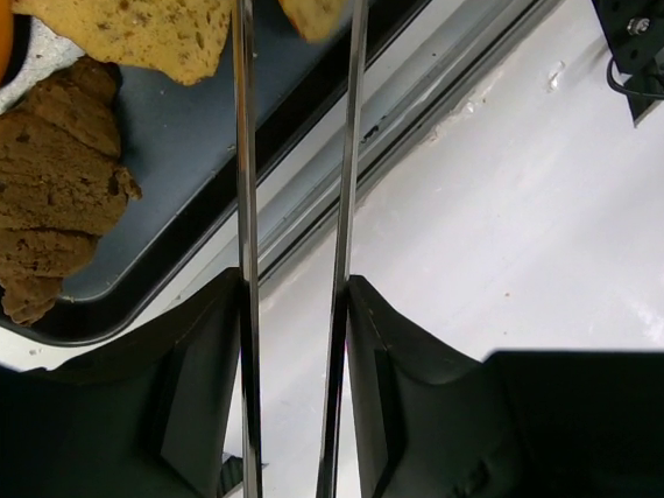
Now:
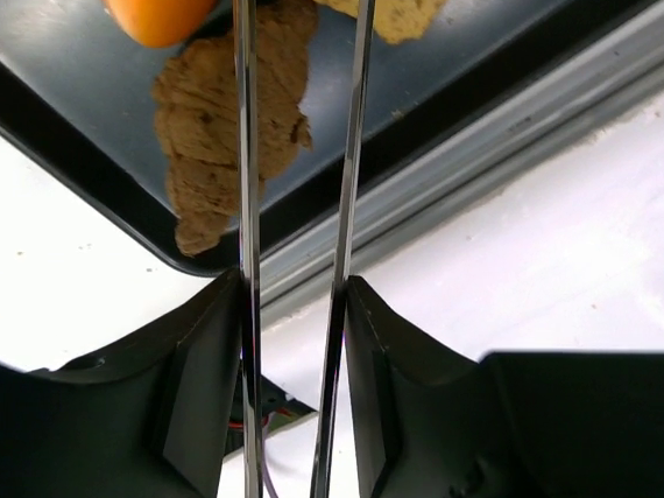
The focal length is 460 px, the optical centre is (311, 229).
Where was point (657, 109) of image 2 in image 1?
[483, 96]
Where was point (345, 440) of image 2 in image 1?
[303, 489]
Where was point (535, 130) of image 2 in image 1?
[378, 137]
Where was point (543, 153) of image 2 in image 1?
[392, 157]
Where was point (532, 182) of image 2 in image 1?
[391, 187]
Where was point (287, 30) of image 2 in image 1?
[75, 92]
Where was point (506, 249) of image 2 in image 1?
[391, 256]
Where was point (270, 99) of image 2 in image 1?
[72, 158]
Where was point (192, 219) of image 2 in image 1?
[14, 287]
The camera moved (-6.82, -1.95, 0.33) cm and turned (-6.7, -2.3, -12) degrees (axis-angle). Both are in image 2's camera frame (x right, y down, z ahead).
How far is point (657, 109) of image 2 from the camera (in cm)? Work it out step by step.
Same point in image 1: (483, 96)
Lens distortion: small
Without the rotation = (483, 96) rotated by (6.7, 2.3, 12) degrees = (542, 77)
Shift in x = 542 - 657 = -115 px
Pixels from centre = 542 - 311 = 231 px
Depth = (focal length * move right - pixels from centre * move ahead) / shift = (460 * (-6.82) - 231 * 0.33) / (-115) = (-3137.2 - 76.23) / (-115) = -3213.43 / (-115) = 27.9 cm
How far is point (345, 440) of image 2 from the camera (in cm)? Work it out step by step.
Same point in image 1: (303, 489)
Lens distortion: small
Without the rotation = (303, 489) rotated by (6.7, 2.3, 12) degrees = (276, 417)
Shift in x = 276 - 345 = -69 px
Pixels from centre = 276 - 311 = -35 px
Depth = (focal length * move right - pixels from centre * move ahead) / shift = (460 * (-6.82) - (-35) * 0.33) / (-69) = (-3137.2 - (-11.55)) / (-69) = -3125.65 / (-69) = 45.3 cm
